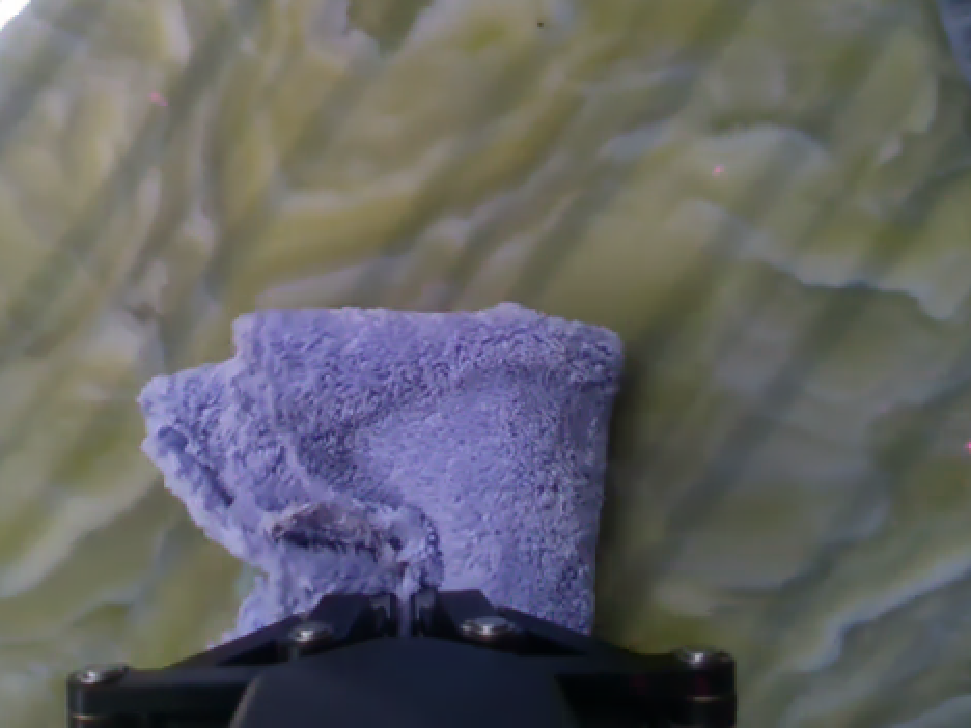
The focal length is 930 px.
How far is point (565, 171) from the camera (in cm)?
28.4
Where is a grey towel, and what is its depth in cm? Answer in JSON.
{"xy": [378, 455], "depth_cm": 23.3}
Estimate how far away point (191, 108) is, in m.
0.286
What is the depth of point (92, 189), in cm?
28.7
